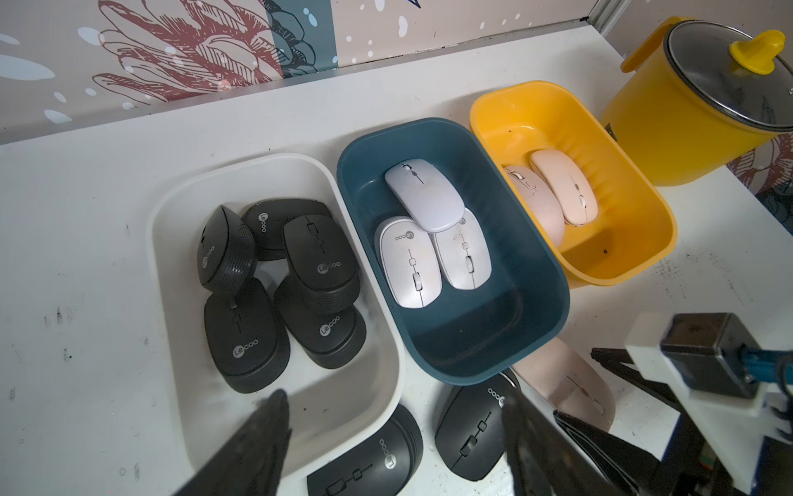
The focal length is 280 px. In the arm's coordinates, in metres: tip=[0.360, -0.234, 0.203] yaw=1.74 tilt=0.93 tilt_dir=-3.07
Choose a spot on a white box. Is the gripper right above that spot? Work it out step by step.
White box: pixel (171, 215)
Spot straight below the gripper: (369, 392)
Gap right in the picture ≈ -0.185 m
Gap up in the picture ≈ 0.136 m
Picture right, in the arm's axes = (cos(yaw), sin(yaw)) = (cos(1.74), sin(1.74)) = (-0.168, 0.986)
Picture up, in the arm's axes = (-sin(yaw), cos(yaw)) = (-0.986, -0.168)
Move = gap right × picture right + gap up × picture up = -0.185 × (-0.168, 0.986) + 0.136 × (-0.986, -0.168) = (-0.103, -0.205) m
Target = tip + move = (0.360, -0.234) + (-0.103, -0.205) = (0.257, -0.439) m
Distance to move = √((-0.103)² + (-0.205)²) = 0.229 m
Lined up (within 0.02 m)? 0.229 ≥ 0.02, so no
